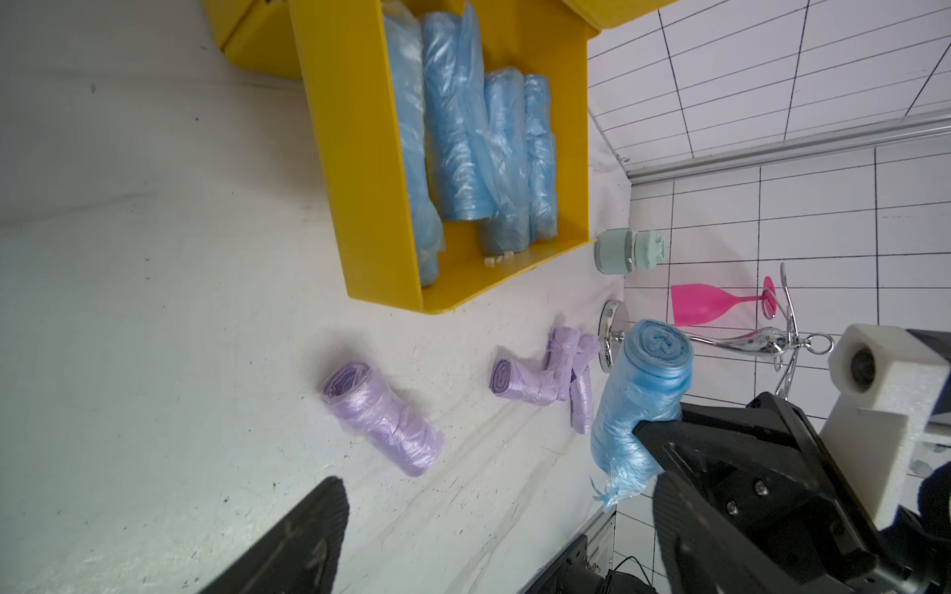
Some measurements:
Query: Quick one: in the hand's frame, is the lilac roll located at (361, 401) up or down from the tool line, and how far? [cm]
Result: The up/down offset of the lilac roll located at (361, 401) from the tool axis, in the gripper's own frame, is 6.7 cm down.
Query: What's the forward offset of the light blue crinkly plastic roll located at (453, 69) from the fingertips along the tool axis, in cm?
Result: Roughly 14.0 cm.
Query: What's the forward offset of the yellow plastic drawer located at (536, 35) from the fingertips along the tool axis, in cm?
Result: Roughly 24.6 cm.
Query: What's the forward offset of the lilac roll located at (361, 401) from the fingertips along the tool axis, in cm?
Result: Roughly 10.3 cm.
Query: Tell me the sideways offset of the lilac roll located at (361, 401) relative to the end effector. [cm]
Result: Best guess: 8.4 cm to the left.
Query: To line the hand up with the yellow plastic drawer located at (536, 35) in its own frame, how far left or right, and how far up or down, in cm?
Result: The sideways and vertical offset from the gripper's axis to the yellow plastic drawer located at (536, 35) is 3.5 cm to the right and 13.9 cm up.
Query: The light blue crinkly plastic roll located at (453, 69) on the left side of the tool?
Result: Yes
